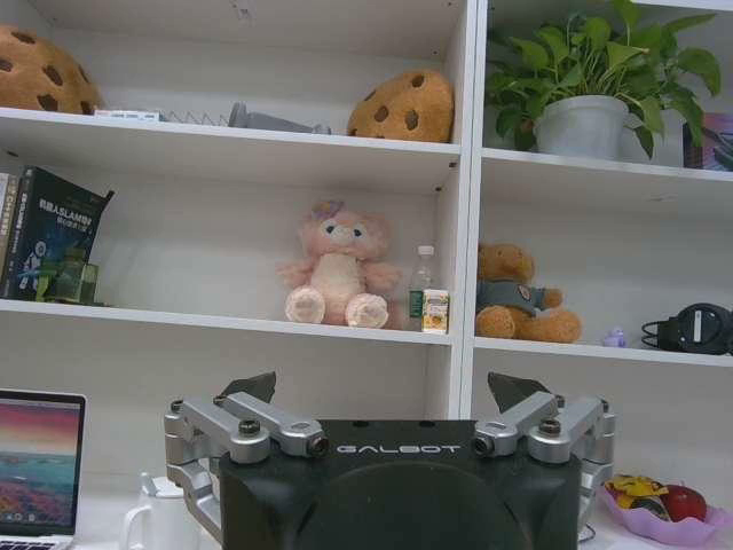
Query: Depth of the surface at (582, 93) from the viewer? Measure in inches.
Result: 33.4 inches
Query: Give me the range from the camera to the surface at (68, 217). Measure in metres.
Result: 0.929 metres
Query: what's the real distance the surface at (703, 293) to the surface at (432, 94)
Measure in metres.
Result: 0.796 metres
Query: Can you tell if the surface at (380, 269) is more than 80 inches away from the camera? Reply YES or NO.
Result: NO
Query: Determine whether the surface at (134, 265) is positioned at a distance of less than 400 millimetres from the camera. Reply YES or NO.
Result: NO
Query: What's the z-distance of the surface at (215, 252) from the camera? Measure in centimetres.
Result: 101.5 centimetres
